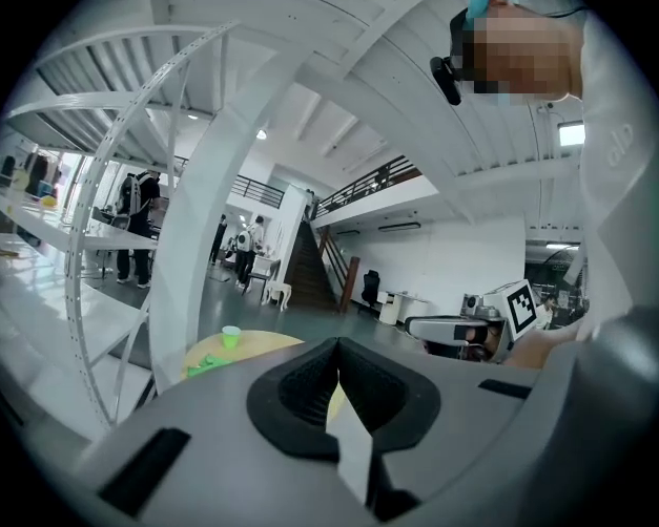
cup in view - Y
